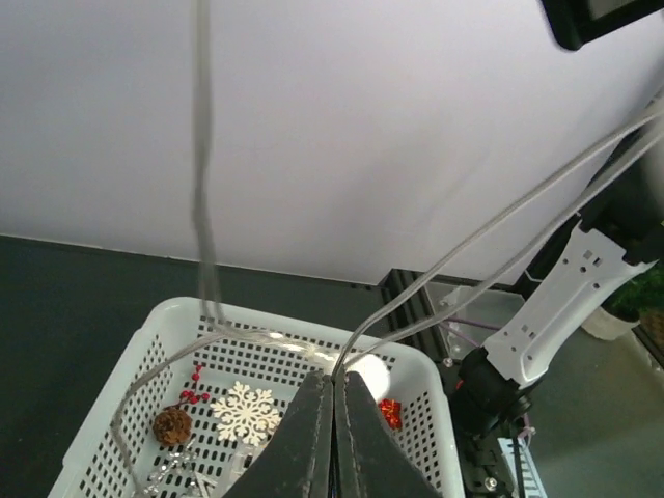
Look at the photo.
Which way should the wrist camera pan, right or left, to bring the white basket at (93, 471) to the middle of the image?

left

Which side border of the image, left or right, has more space between it and the white basket at (93, 471)?

right

